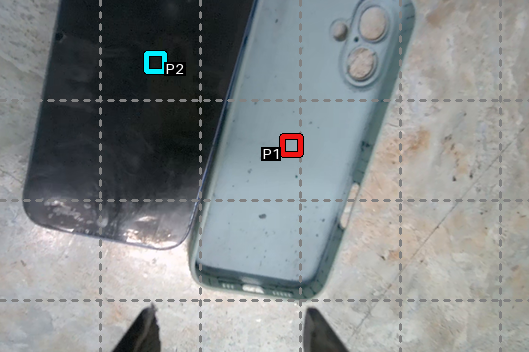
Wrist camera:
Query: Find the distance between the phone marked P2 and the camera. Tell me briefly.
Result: Roughly 13.1 centimetres from the viewpoint.
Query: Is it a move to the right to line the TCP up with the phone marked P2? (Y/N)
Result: N
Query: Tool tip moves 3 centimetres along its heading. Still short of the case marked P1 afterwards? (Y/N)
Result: Y
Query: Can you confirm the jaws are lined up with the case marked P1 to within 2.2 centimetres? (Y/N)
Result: N
